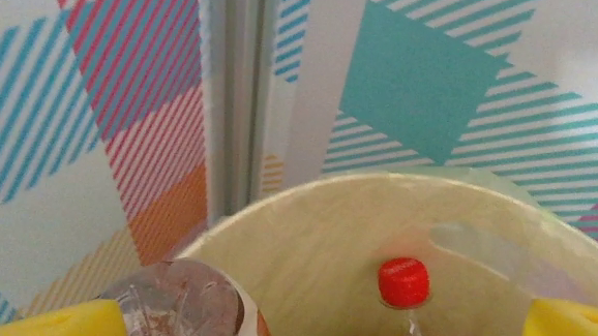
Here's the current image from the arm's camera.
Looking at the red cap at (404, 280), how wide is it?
~2.9 cm
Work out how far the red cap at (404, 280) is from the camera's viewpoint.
~23.3 cm
